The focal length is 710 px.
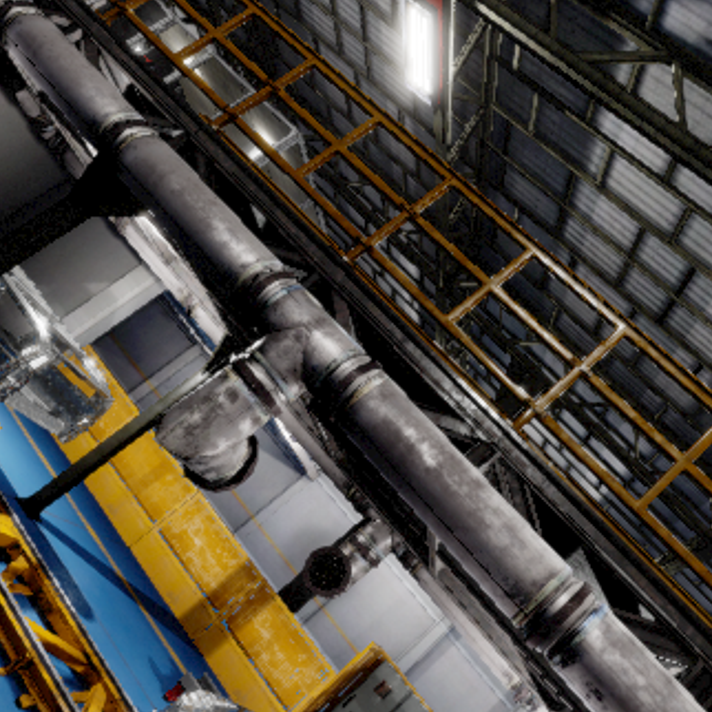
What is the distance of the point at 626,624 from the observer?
4.55m

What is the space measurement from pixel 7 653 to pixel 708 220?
9.22m

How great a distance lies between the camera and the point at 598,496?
19.4 m

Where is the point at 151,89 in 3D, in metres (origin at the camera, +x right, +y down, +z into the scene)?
(-1.95, -2.58, 6.96)

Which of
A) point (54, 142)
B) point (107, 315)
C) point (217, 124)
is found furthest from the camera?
point (107, 315)

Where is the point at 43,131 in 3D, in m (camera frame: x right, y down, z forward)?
(-5.25, -3.81, 12.32)

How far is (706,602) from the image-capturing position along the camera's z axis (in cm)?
1793

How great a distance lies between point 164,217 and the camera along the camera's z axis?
571 cm

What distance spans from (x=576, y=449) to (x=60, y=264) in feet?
42.7

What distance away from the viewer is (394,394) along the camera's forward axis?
190 inches

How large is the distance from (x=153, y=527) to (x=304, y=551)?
54.1 feet

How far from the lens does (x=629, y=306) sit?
12.1 m

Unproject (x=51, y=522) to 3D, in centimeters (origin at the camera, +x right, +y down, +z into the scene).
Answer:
(-412, 228, 1000)

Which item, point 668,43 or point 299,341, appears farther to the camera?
point 668,43

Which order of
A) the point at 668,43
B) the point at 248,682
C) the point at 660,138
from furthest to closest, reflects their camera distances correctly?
1. the point at 248,682
2. the point at 668,43
3. the point at 660,138

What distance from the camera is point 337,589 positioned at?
27.8ft

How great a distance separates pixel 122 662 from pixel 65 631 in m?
1.50

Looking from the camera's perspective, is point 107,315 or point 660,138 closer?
point 660,138

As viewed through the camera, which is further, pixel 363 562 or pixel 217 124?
pixel 363 562

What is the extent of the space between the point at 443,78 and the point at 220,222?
593cm

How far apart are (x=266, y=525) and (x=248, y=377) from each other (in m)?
25.3

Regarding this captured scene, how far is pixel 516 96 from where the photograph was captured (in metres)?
10.9

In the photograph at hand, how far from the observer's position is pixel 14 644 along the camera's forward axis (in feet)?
20.8
